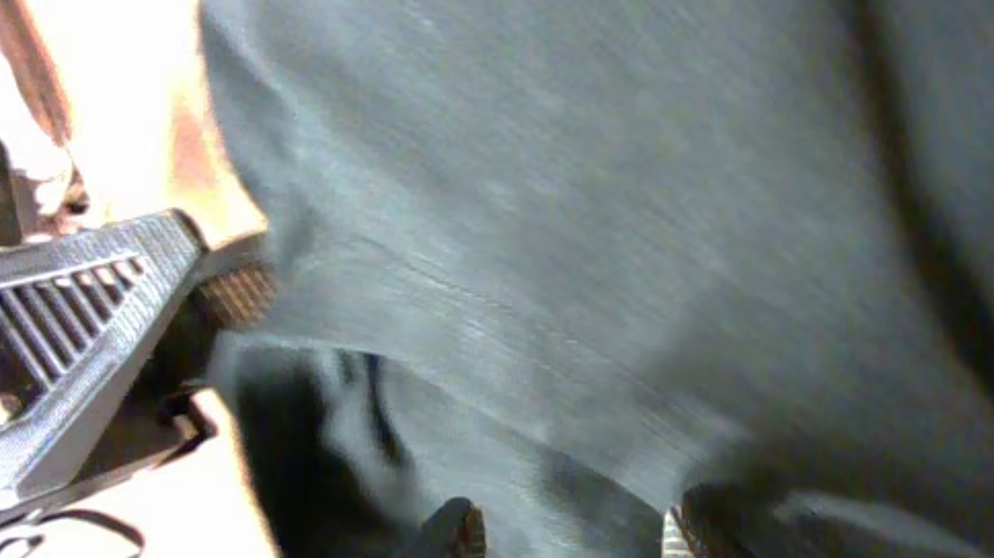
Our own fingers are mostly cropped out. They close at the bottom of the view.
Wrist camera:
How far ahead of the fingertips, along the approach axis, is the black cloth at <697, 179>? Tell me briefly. Still 3.7 cm.
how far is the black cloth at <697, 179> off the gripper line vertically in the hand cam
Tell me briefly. Target offset 4.2 cm up.
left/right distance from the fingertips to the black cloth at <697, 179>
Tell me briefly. Should be 2.1 cm to the right.
